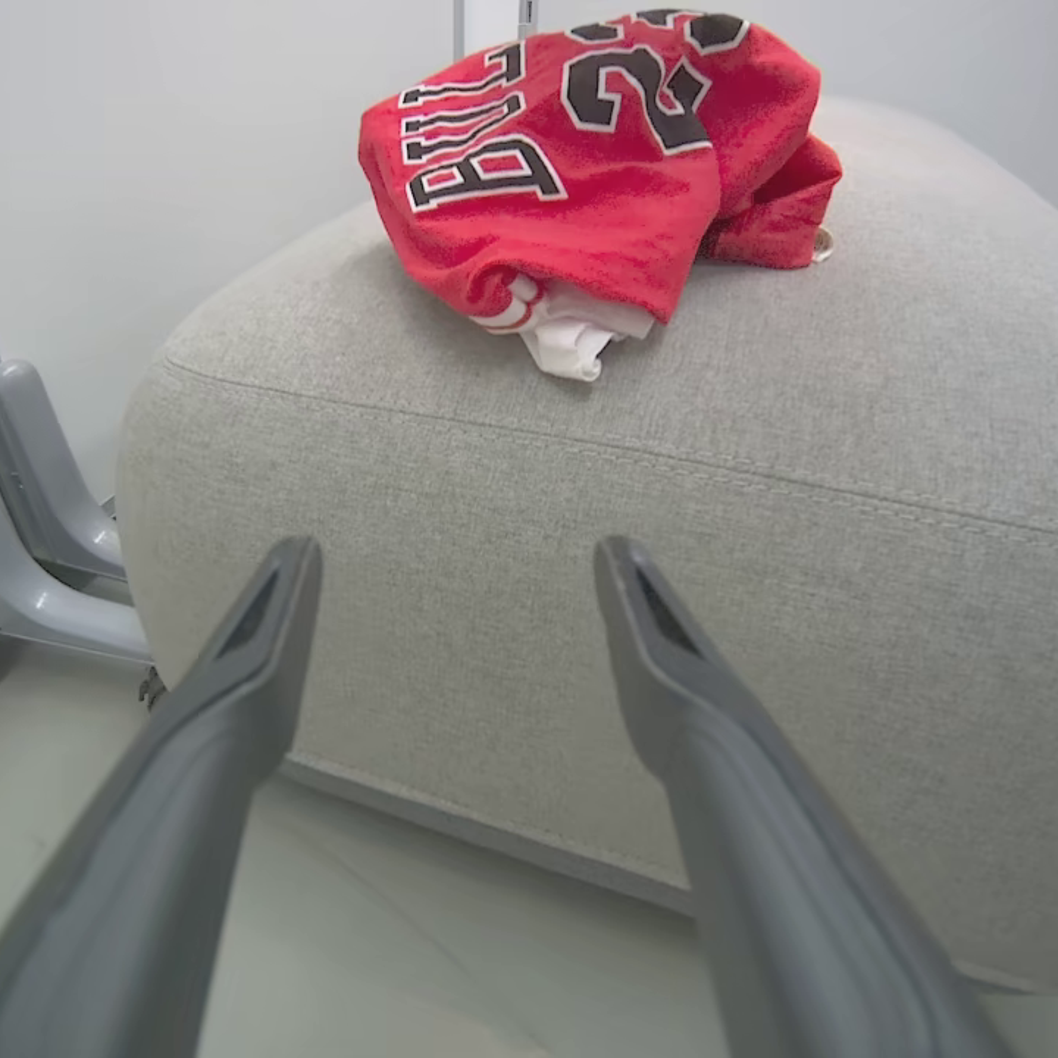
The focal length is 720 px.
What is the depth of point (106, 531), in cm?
64.1
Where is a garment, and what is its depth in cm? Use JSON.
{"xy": [601, 152], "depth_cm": 29.5}
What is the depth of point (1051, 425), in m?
0.25
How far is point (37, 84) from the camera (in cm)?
51.9
